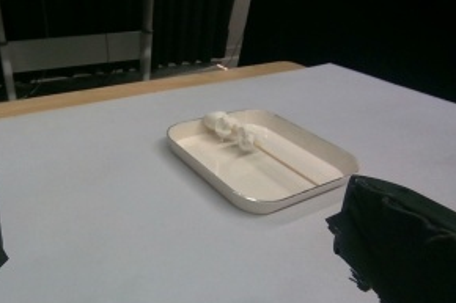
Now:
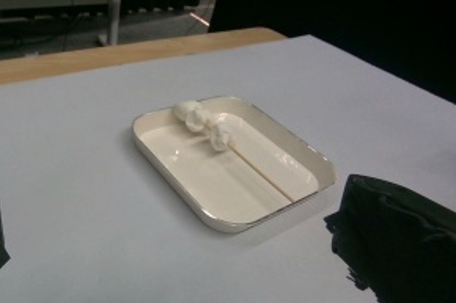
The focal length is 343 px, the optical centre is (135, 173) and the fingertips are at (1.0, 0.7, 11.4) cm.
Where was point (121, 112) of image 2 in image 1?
[157, 126]
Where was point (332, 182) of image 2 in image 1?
[355, 170]
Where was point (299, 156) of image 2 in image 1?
[323, 152]
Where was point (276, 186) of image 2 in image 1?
[302, 176]
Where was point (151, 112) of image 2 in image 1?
[183, 122]
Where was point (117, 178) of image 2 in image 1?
[155, 174]
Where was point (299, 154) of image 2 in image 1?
[323, 151]
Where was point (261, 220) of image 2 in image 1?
[290, 199]
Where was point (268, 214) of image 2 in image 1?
[296, 194]
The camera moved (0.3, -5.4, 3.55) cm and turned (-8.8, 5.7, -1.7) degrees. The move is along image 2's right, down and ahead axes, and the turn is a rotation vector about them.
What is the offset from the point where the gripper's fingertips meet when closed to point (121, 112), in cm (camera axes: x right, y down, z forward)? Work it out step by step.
Same point in image 1: (157, 126)
Lens distortion: small
Without the rotation = (157, 126) rotated by (8.8, -5.7, 1.7) degrees = (125, 71)
Shift in y = 71 - 112 = -41 px
Pixels from centre = 71 - 173 = -102 px
Depth = (focal length · move down - pixels from centre · move ahead) / shift = (343 · (-5.4) - (-102) · 3.55) / (-41) = (-1852.2 - (-362.1)) / (-41) = -1490.1 / (-41) = 36.3 cm
Right of the camera = (x - centre x) · depth / focal length = (121 - 135) · 36.3 / 343 = -1.5 cm
Down from the camera = (y - centre y) · depth / focal length = (112 - 173) · 36.3 / 343 = -6.5 cm
Offset = (right, down, depth) - fingertips = (-1.5, -6.5, 36.3) - (1.0, 0.7, 11.4) = (-2.5, -7.2, 24.9) cm
If I closed now, would that point be between the fingertips? no
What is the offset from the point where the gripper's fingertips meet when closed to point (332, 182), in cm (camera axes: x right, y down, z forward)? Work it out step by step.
Same point in image 1: (355, 170)
Lens distortion: small
Without the rotation = (355, 170) rotated by (8.8, -5.7, 1.7) degrees = (312, 124)
Shift in y = 124 - 182 = -58 px
Pixels from centre = 124 - 173 = -49 px
Depth = (focal length · move down - pixels from centre · move ahead) / shift = (343 · (-5.4) - (-49) · 3.55) / (-58) = (-1852.2 - (-173.95)) / (-58) = -1678.25 / (-58) = 28.9 cm
Right of the camera = (x - centre x) · depth / focal length = (332 - 135) · 28.9 / 343 = 16.6 cm
Down from the camera = (y - centre y) · depth / focal length = (182 - 173) · 28.9 / 343 = 0.8 cm
Offset = (right, down, depth) - fingertips = (16.6, 0.8, 28.9) - (1.0, 0.7, 11.4) = (15.6, 0.1, 17.5) cm
If I closed now, would that point be between the fingertips? no
